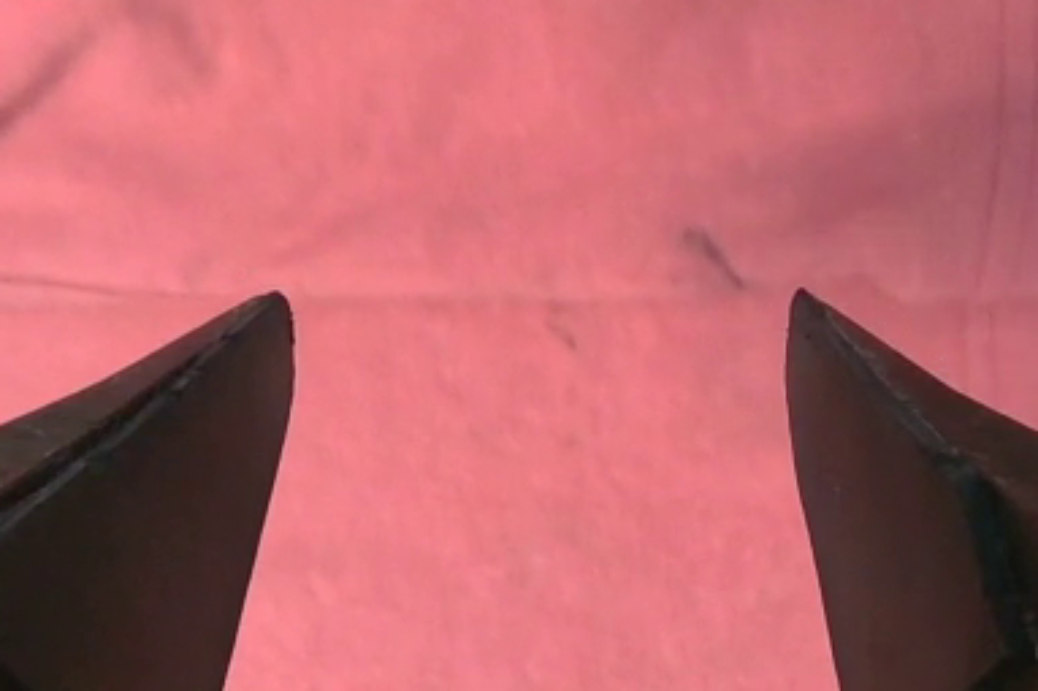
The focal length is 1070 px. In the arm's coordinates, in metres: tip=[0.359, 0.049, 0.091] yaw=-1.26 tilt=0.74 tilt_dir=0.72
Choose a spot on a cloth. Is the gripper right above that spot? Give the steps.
Cloth: at (535, 47)
Spot straight below the gripper: (682, 208)
Error right in the image ≈ -0.033 m
Error up in the image ≈ 0.033 m
Image right, in the arm's axes = (cos(yaw), sin(yaw)) = (cos(-1.26), sin(-1.26)) = (0.306, -0.952)
Image up, in the arm's axes = (-sin(yaw), cos(yaw)) = (0.952, 0.306)
Move = error right · image right + error up · image up = -0.033 · (0.306, -0.952) + 0.033 · (0.952, 0.306) = (0.021, 0.042) m
Goal = tip + move = (0.359, 0.049) + (0.021, 0.042) = (0.380, 0.091) m
Length of the move = √(0.021² + 0.042²) = 0.047 m
Lined up (within 0.02 m)? 0.047 ≥ 0.02, so no
